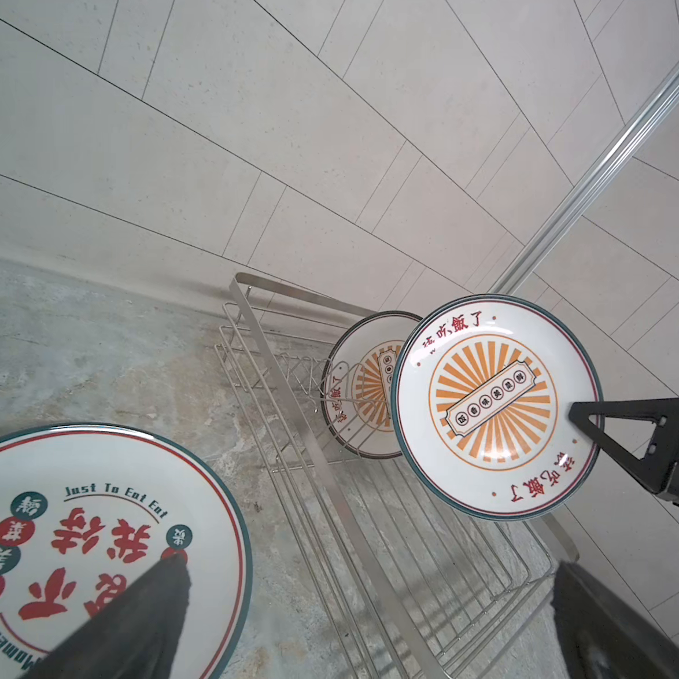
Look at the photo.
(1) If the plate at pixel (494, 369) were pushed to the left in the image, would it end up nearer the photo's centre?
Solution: yes
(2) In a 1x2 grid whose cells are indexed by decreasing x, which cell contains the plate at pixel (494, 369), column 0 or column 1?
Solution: column 0
